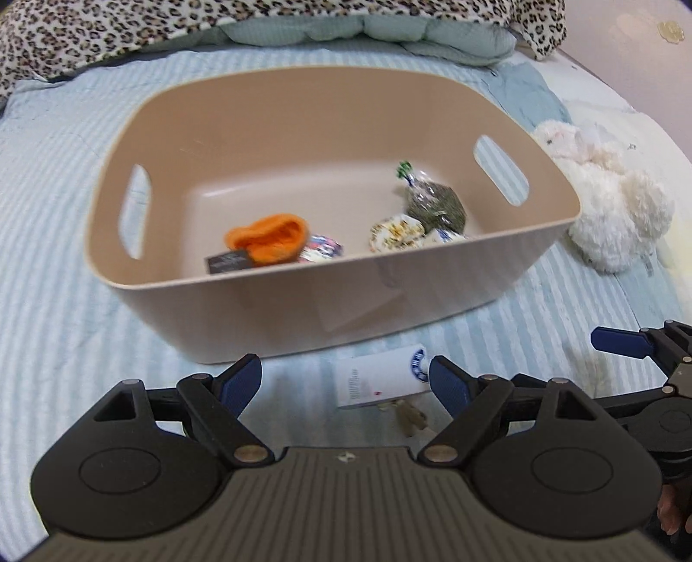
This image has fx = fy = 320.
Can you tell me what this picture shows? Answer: A beige plastic tub holding a few small items sits on a light blue striped bedcover, with a small white box in front of it, a fluffy white toy to the right and black gripper parts in the foreground.
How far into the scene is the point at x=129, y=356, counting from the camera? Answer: 189 mm.
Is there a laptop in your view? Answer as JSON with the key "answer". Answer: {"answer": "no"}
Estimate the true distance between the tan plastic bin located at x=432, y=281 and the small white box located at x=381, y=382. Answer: 68 mm.
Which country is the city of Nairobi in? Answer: Kenya
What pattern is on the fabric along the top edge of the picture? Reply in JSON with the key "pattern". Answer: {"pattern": "leopard print"}
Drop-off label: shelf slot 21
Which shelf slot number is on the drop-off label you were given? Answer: Slot 21
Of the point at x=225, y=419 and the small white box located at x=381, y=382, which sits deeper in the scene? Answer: The small white box located at x=381, y=382.
